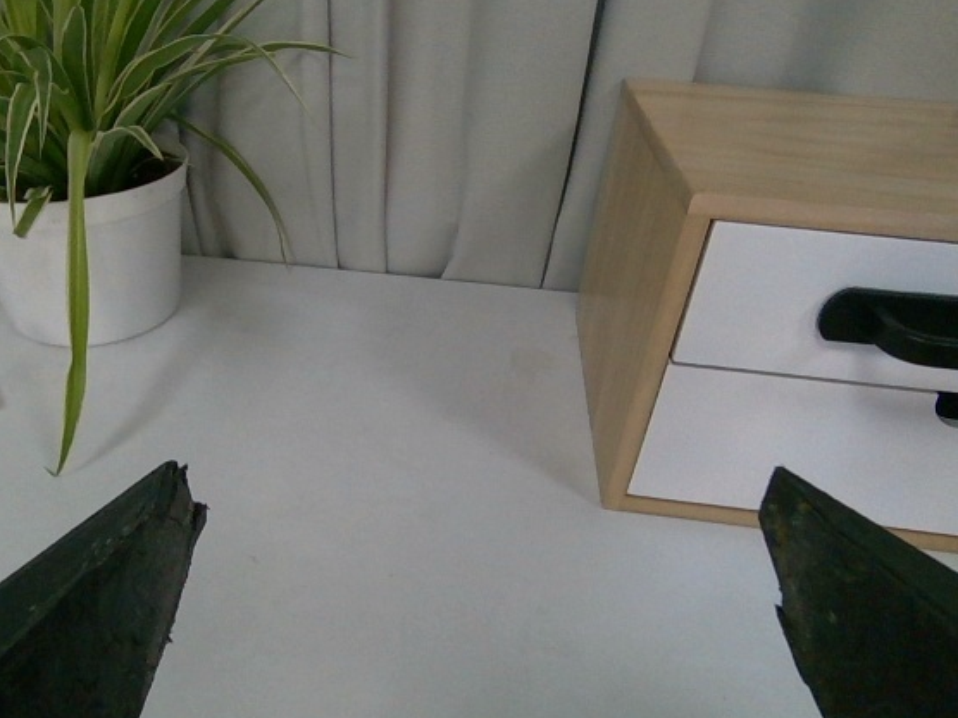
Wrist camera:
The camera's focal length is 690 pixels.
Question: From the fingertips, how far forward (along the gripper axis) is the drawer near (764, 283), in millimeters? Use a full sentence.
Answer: Projected onto the approach axis, the distance from the fingertips to the drawer near (764, 283) comes to 229 mm.

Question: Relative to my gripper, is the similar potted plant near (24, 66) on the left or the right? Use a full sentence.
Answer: To bring the tool in line with the similar potted plant near (24, 66), nudge it left.

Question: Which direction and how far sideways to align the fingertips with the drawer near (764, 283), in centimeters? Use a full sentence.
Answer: The off-center distance of the drawer near (764, 283) from the gripper centerline is 16.5 cm right.

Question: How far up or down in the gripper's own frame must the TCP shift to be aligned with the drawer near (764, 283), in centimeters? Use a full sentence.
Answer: The up/down offset of the drawer near (764, 283) from the tool axis, in the gripper's frame, is 6.4 cm down.

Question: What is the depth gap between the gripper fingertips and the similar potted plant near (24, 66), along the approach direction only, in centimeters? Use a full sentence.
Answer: Along where the gripper points, the separation between its tips and the similar potted plant near (24, 66) is 31.8 cm.

